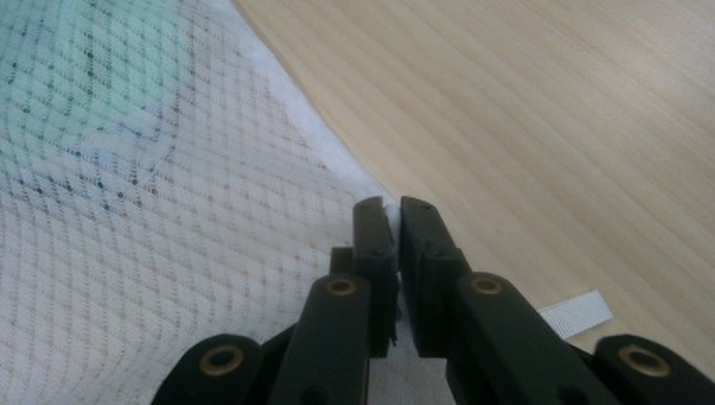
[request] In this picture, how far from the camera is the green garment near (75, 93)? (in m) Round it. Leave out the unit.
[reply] 0.15
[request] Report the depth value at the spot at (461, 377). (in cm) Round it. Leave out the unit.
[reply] 7
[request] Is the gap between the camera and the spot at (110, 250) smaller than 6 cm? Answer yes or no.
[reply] No.
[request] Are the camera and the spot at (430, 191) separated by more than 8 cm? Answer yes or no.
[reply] Yes.
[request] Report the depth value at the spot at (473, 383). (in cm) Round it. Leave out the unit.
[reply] 6
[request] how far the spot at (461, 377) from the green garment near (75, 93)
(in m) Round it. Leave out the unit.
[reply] 0.17
